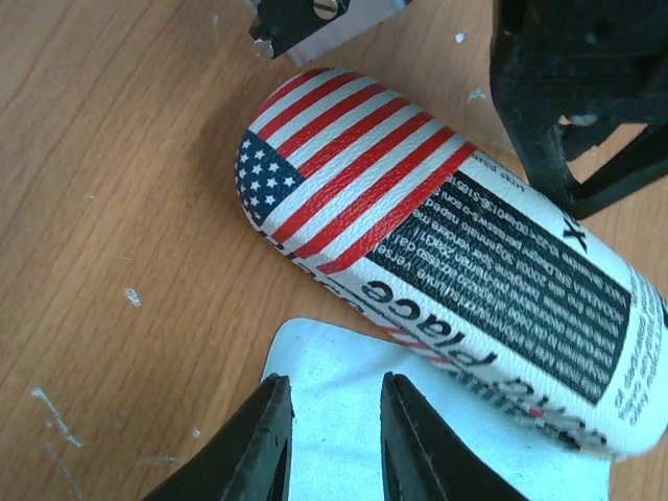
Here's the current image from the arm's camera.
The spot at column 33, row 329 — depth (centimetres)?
around 11.5 cm
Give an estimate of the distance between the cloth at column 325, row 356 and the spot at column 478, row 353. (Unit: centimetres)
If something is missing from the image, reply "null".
around 4.9 cm
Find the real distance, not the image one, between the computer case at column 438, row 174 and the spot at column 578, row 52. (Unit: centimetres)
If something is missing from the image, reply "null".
null
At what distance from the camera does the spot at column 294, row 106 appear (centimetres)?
around 11.2 cm
